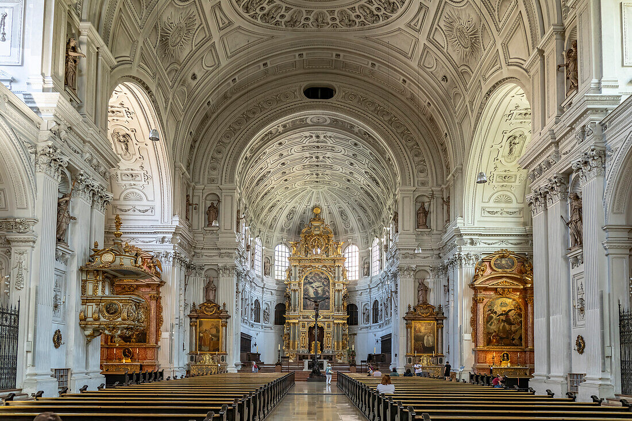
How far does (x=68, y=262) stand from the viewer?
675 inches

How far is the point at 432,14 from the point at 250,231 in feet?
80.2

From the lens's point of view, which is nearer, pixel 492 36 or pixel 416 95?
pixel 492 36

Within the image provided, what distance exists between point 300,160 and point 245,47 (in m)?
15.9

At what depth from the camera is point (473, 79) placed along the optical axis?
27188mm

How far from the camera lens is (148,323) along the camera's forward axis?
92.2ft

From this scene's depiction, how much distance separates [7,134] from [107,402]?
21.5 ft

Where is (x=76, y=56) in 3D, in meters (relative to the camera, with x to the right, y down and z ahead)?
(-5.98, -3.84, 17.05)

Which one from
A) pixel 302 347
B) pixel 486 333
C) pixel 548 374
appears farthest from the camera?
pixel 302 347

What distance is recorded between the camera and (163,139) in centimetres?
2745

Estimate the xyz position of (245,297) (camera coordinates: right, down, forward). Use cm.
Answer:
(-468, 577, 4550)

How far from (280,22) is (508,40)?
10431mm

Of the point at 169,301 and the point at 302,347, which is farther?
the point at 302,347

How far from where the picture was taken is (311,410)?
18.6m

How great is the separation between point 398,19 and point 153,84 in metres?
10.4

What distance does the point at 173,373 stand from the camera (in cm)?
2844

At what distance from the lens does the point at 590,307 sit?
52.2 feet

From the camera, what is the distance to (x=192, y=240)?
3381 cm

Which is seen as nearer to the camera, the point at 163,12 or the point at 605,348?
the point at 605,348

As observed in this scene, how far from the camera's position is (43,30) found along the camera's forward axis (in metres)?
15.6

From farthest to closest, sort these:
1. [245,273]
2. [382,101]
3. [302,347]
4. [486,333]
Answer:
[302,347] > [245,273] > [382,101] > [486,333]

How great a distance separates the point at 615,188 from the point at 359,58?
18.4m

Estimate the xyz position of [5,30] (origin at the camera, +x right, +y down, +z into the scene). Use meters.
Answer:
(-7.05, -4.08, 15.52)
